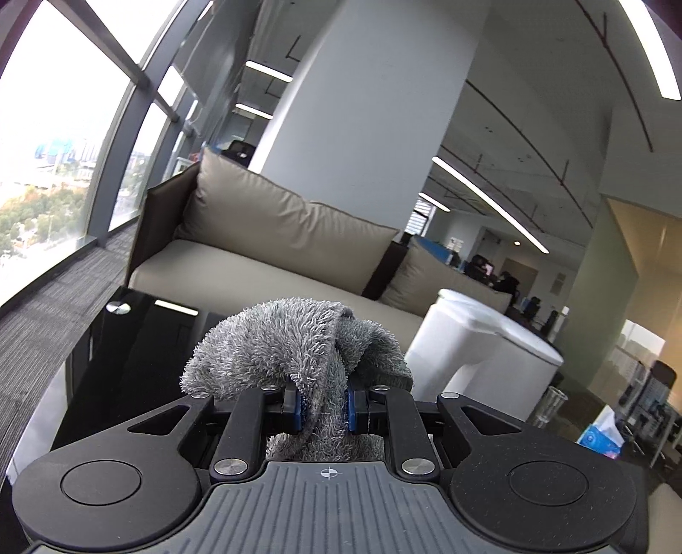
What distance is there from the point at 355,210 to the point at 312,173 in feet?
1.139

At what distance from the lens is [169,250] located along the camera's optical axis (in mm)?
1025

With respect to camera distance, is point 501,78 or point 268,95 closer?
point 501,78

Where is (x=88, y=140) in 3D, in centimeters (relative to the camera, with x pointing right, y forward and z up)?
(-144.9, 133.6, 98.4)

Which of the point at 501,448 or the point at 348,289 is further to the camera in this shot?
the point at 348,289

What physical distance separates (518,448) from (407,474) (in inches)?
1.21

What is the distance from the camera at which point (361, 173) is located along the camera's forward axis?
5.828 feet

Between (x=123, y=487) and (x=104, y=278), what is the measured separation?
2041 millimetres

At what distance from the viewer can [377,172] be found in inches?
70.87

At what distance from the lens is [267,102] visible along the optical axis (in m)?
6.408

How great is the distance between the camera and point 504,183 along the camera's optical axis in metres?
6.347

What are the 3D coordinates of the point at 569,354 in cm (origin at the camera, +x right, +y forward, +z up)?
(331.2, 334.5, -71.8)

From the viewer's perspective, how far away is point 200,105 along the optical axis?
10.271ft

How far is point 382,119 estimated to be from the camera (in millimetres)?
1682

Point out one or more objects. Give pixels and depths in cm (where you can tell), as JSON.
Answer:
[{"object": "clear glass", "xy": [550, 405]}, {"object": "blue tissue pack", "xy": [601, 435]}, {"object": "bunched grey cloth", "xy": [290, 345], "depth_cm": 11.7}, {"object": "glossy black table", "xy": [128, 341], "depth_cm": 39.5}, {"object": "beige sofa", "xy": [277, 247], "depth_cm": 140.0}, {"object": "white pillar", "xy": [362, 128], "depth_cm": 167.3}]

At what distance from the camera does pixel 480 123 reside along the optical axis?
4.772m

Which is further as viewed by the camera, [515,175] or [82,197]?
[515,175]

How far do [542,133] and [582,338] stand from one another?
135.04 inches
